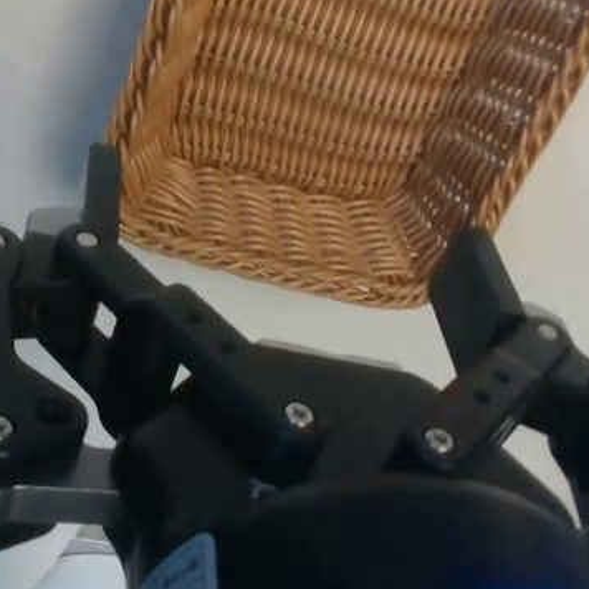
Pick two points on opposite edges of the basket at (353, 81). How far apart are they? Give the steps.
Physical size ≈ 19.8 cm
Edge pixels: (113, 119), (560, 119)
Size in pixels = 560 - 113 = 447 px
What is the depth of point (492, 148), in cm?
47.5
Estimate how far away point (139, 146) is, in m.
0.48
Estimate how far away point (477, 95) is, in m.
0.48
